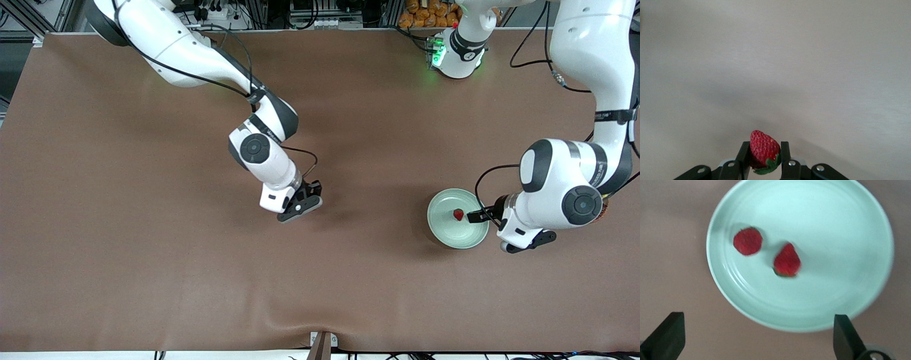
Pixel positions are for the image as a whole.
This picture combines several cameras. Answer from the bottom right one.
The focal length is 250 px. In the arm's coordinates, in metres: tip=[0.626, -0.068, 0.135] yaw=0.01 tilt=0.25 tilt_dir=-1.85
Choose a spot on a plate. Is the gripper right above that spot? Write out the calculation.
Plate: at (838, 204)
Where the gripper would land: (774, 248)
Offset right in the image ≈ 0.070 m
Offset up in the image ≈ 0.052 m
Image right, in the arm's axes = (cos(yaw), sin(yaw)) = (cos(0.01), sin(0.01)) = (1.000, 0.010)
Image up, in the arm's axes = (-sin(yaw), cos(yaw)) = (-0.010, 1.000)
Move = offset right × image right + offset up × image up = 0.070 × (1.000, 0.010) + 0.052 × (-0.010, 1.000) = (0.069, 0.053) m
New position = tip + move = (0.626, -0.068) + (0.069, 0.053) = (0.695, -0.015) m
Distance to move = √(0.069² + 0.053²) = 0.087 m
Lined up (within 0.02 m)? 0.087 ≥ 0.02, so no
